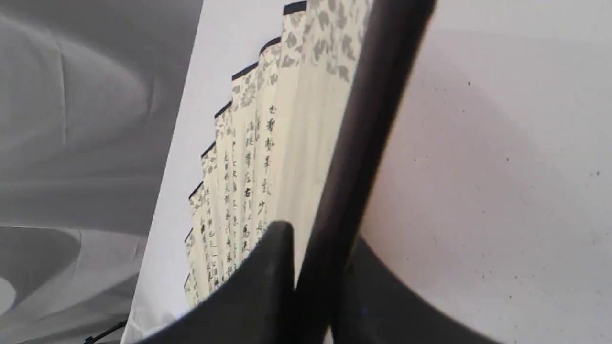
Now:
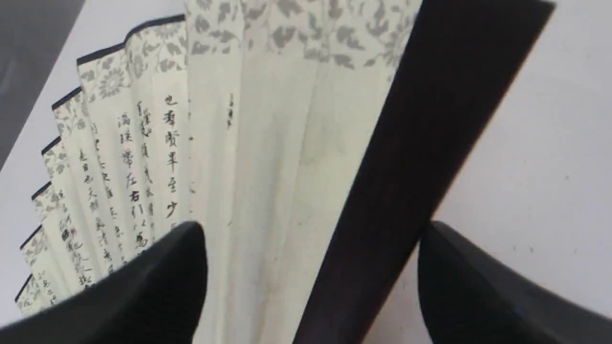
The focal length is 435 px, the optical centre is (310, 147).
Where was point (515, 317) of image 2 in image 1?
on the gripper
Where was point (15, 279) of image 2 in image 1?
[185, 270]
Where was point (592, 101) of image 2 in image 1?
out of view
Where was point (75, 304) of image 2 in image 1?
on the gripper
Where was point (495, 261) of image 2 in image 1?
on the gripper
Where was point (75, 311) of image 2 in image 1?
on the gripper
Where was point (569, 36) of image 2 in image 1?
out of view
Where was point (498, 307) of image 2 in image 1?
on the gripper
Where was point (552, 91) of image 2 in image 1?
out of view
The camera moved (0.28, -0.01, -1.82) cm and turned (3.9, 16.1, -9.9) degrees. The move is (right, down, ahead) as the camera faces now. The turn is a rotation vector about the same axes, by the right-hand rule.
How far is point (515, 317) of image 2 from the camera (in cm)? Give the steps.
In image 1: it moves with the camera, so can't triangulate
Depth by eye ~ 6.9 cm
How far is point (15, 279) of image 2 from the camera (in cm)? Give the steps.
In image 1: (185, 270)
Lens distortion: small
Corrected for the turn = (185, 270) rotated by (-3.9, -16.1, 9.9) degrees = (6, 284)
Shift in x = 6 - 15 = -9 px, too small to triangulate
Depth by eye ~ 43.0 cm
